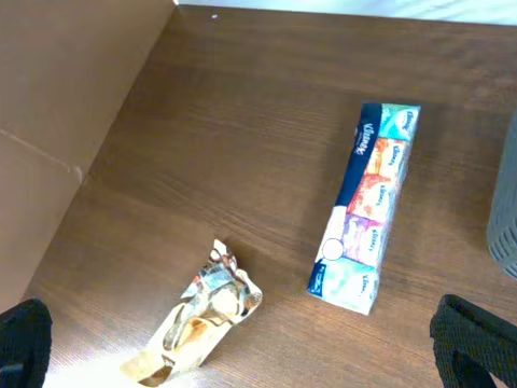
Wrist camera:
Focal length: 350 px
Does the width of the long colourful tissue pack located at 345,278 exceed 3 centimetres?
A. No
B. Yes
B
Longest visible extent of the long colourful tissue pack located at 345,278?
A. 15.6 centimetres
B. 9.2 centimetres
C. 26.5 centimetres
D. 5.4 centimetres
C
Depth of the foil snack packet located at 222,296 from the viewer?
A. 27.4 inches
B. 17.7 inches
B
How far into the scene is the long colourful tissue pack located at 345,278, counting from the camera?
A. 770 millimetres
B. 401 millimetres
B
